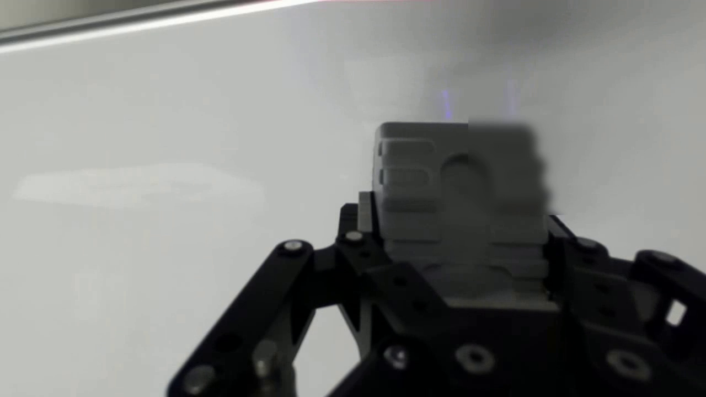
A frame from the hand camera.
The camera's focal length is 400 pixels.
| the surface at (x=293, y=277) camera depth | 11.5 cm |
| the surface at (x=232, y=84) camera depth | 34.5 cm |
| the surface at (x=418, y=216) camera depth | 14.3 cm |
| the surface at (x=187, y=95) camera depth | 35.4 cm |
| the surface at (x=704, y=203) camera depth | 31.0 cm |
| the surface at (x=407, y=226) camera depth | 14.1 cm |
